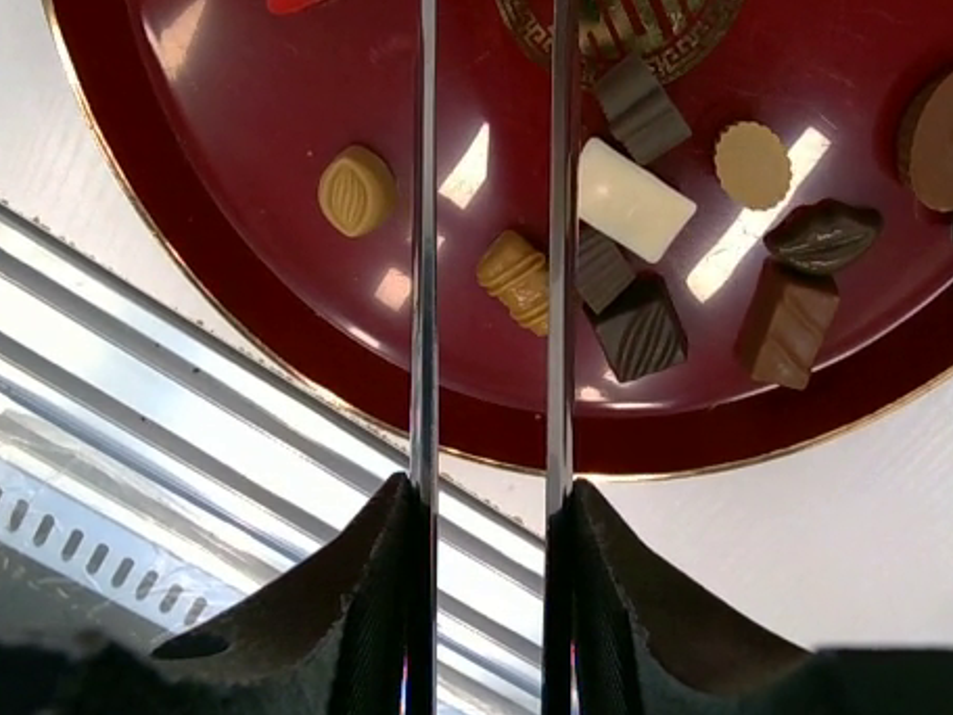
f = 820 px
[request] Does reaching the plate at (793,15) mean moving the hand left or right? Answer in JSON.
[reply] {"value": "right"}
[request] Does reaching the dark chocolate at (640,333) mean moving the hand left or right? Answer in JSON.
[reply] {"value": "right"}
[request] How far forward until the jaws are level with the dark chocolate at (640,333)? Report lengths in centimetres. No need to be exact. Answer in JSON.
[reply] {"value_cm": 9}
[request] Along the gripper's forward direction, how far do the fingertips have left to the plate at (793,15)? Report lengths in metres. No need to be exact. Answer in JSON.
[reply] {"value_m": 0.14}
